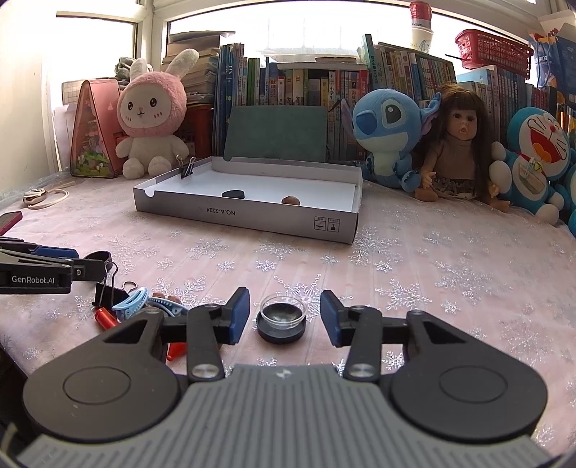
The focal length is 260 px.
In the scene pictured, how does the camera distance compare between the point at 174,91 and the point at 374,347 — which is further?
the point at 174,91

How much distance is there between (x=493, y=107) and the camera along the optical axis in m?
0.432

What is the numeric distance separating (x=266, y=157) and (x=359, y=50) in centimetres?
40.7

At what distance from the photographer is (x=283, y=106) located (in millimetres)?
536

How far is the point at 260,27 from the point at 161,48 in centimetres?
36.3

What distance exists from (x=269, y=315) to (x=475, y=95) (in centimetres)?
50.3

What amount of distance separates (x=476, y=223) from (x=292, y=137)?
1.251 feet

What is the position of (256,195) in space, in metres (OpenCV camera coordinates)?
(-0.042, -0.050, 0.400)

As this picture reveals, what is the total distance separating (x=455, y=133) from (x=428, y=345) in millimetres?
481

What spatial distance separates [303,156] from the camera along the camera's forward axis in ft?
1.713

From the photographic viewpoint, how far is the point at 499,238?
0.959 feet

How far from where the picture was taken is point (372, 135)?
433mm

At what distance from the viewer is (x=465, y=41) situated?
43.2 centimetres

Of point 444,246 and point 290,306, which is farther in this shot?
point 444,246

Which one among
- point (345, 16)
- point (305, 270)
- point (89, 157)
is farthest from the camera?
point (345, 16)

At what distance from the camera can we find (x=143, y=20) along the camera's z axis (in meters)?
0.641

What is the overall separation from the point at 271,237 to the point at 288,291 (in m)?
0.087

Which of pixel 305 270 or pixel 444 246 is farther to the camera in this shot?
pixel 444 246

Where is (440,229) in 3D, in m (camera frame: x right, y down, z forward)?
(0.207, 0.001, 0.315)

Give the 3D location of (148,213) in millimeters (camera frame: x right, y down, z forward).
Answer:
(-187, -21, 336)

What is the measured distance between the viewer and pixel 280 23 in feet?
2.295

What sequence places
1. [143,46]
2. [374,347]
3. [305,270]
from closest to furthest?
1. [374,347]
2. [305,270]
3. [143,46]

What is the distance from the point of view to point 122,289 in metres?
0.199
